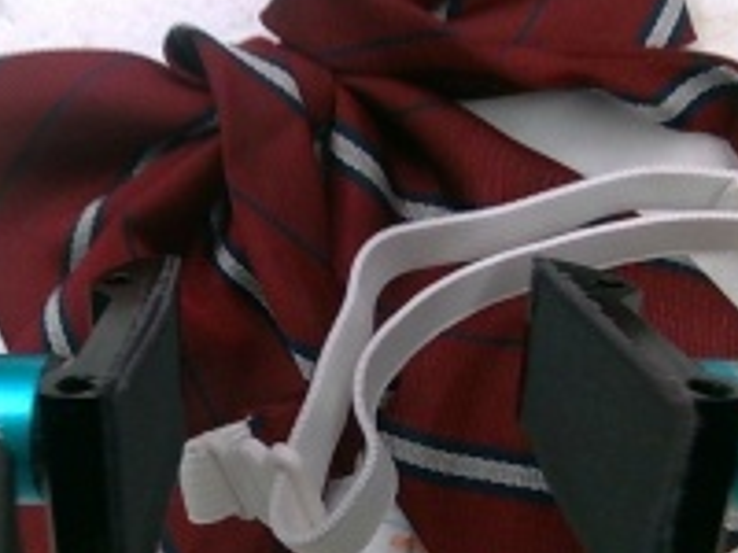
Input: Is it pixel (640, 226) or pixel (725, 400) that's closer to the camera?
Output: pixel (725, 400)
Input: Which sits in front relative to the camera, pixel (46, 418) or pixel (485, 86)?
Output: pixel (46, 418)
Input: What depth would a depth sensor at the camera report for pixel (134, 64) in centimetres?
Output: 13.0
